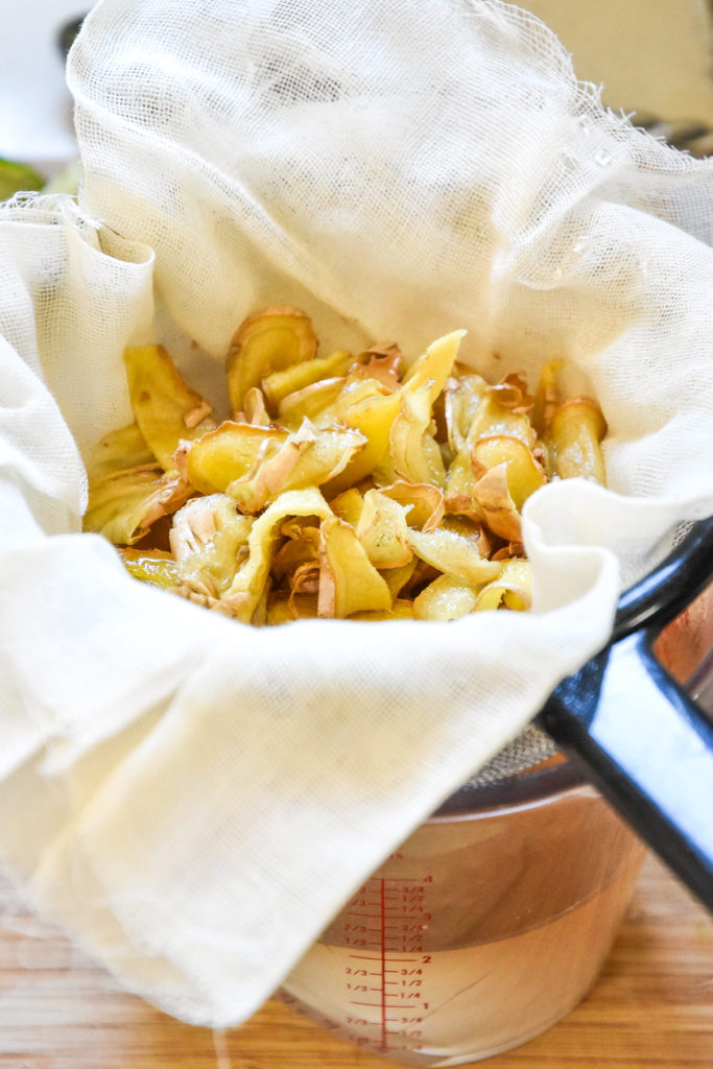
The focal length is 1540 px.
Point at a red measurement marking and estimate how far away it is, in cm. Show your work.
Location: (383, 966)
Edge pixels: (383, 880), (385, 1049)
Span in the image = sqrt((385 - 383)^2 + (1049 - 880)^2) = 169 px
Actual span: about 6.7 cm
Depth = focal length * actual span / span in the image = 1540 * 6.7 / 169 = 61.1 cm
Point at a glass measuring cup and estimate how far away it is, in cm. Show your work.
Location: (476, 924)
Edge pixels: (331, 1029), (620, 821)
Span in the image = sqrt((620 - 331)^2 + (1029 - 821)^2) = 356 px
Actual span: about 14.8 cm
Depth = focal length * actual span / span in the image = 1540 * 14.8 / 356 = 64.0 cm
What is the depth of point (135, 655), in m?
0.524
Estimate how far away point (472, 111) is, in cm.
72.2
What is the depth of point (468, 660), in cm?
51.0
